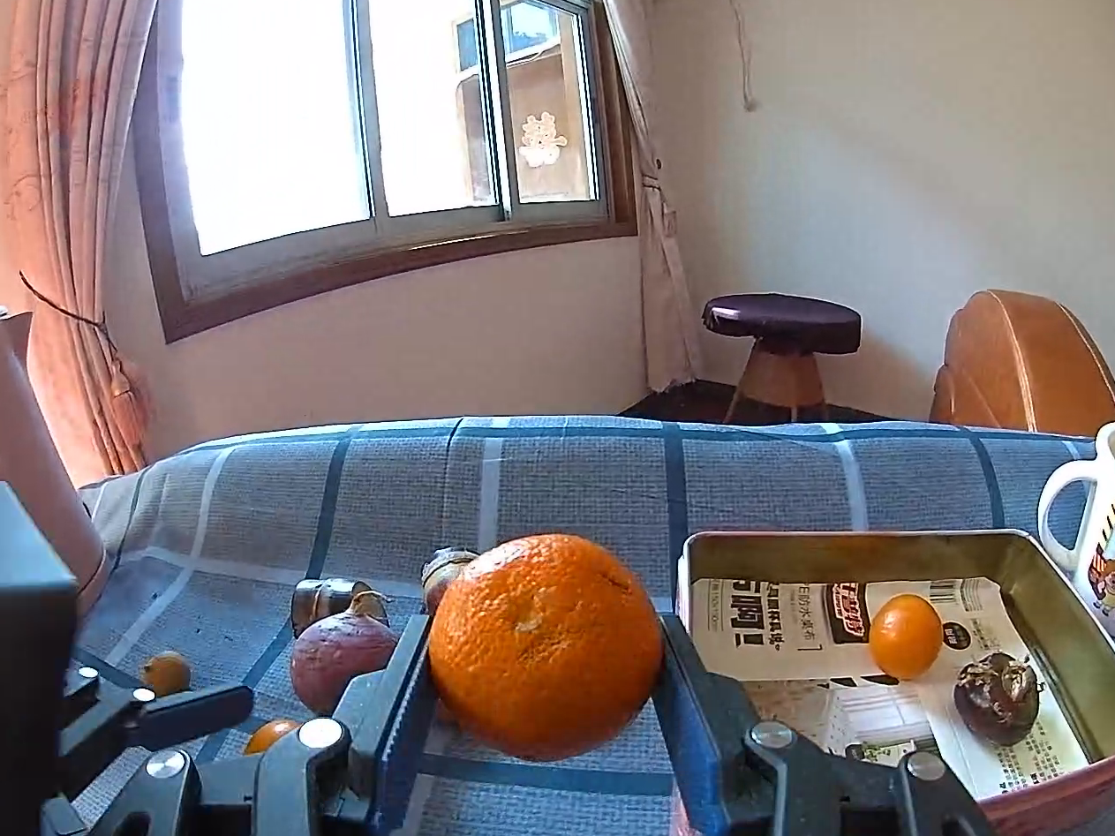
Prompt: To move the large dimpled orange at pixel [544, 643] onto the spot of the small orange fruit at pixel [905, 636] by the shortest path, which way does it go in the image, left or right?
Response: right

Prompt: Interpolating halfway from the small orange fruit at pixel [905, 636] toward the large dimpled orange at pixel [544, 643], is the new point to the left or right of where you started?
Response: left

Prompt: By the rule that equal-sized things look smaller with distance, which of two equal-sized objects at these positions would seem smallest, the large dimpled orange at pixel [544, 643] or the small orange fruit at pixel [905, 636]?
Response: the small orange fruit

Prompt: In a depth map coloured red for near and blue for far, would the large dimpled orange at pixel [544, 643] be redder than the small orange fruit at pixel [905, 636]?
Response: yes

